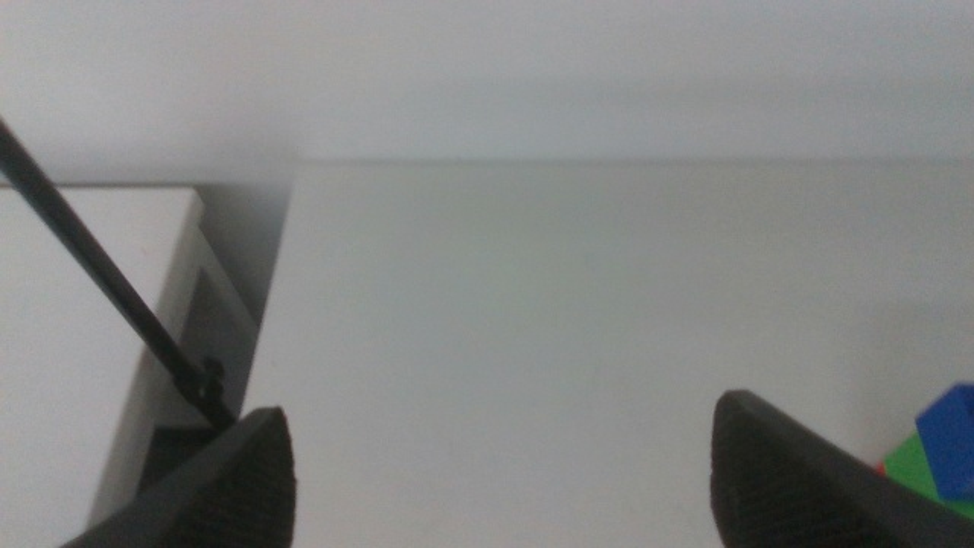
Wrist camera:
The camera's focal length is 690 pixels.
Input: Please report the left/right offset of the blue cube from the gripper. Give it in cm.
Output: right: 26 cm
